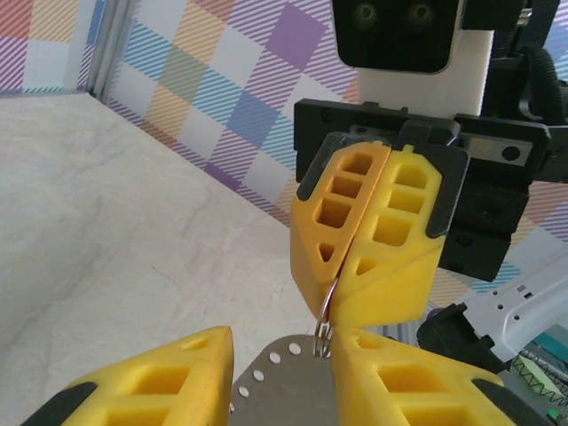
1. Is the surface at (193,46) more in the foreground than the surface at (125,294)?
no
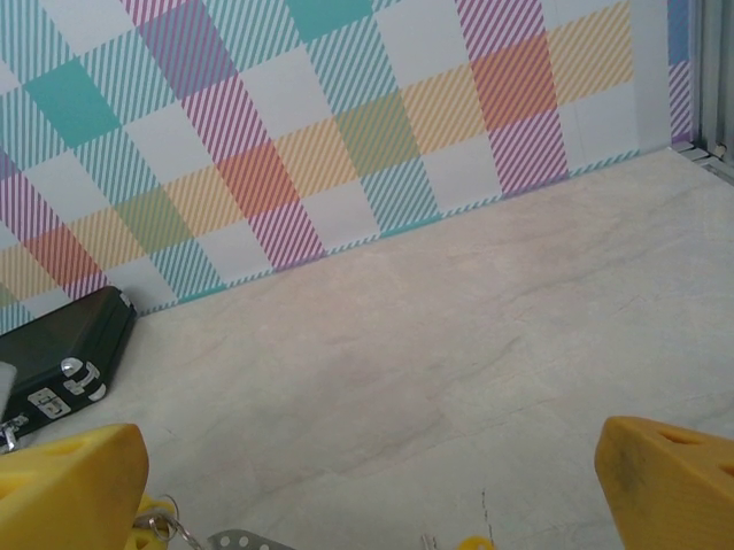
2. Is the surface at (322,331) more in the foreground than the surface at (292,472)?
no
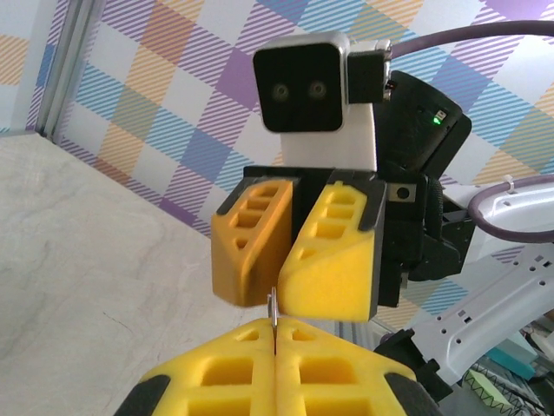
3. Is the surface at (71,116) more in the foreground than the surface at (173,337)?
no
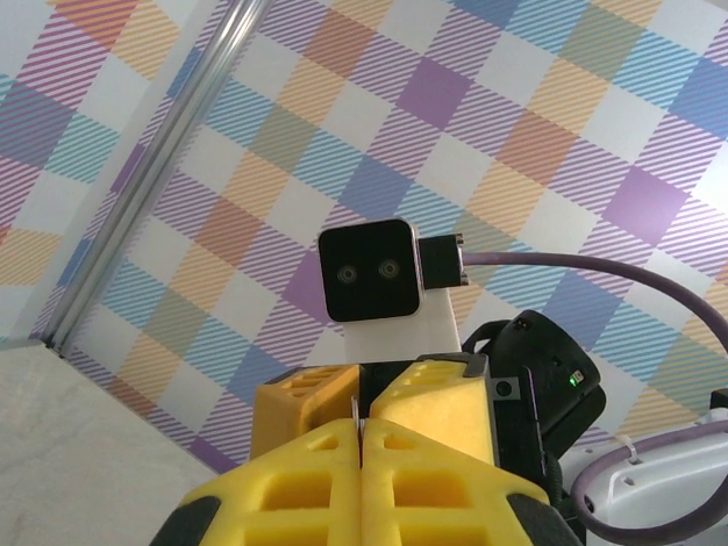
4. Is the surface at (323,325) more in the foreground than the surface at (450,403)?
no
